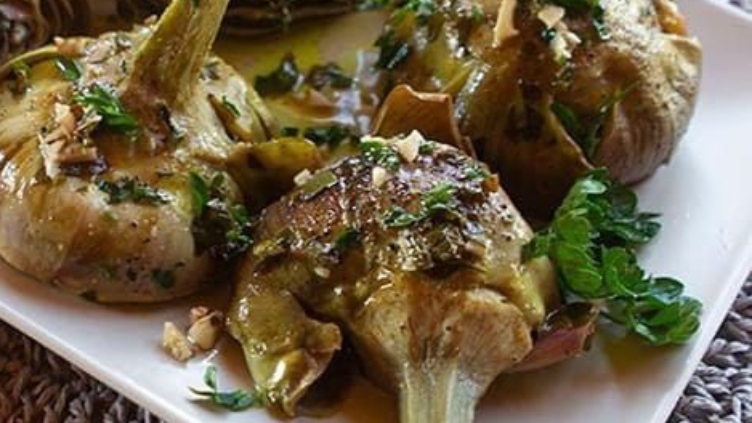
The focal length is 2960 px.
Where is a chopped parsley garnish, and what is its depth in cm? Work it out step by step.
Location: (611, 260)
Edge pixels: (565, 196), (677, 342)
Span in the image = sqrt((677 - 565)^2 + (342 - 196)^2) = 184 px
Physical span: about 4.7 cm
Distance from the camera = focal length * physical span / span in the image = 2960 * 4.7 / 184 = 75.6 cm
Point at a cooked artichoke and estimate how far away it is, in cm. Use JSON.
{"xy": [395, 306], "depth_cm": 73.3}
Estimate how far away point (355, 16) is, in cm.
86.5
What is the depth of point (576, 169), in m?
0.785
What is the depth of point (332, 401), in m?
0.745
